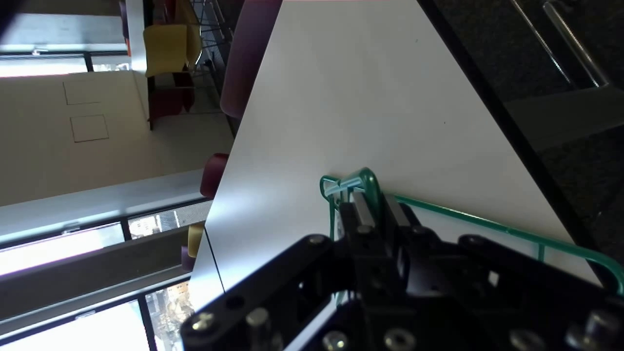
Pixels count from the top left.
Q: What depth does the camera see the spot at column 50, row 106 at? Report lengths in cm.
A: 276.3 centimetres
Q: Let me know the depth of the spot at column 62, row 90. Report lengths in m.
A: 2.858 metres
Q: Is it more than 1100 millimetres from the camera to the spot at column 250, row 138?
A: no
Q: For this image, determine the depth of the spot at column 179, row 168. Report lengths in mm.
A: 2999 millimetres
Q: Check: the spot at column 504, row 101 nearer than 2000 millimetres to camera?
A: yes
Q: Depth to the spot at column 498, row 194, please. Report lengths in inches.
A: 12.7 inches
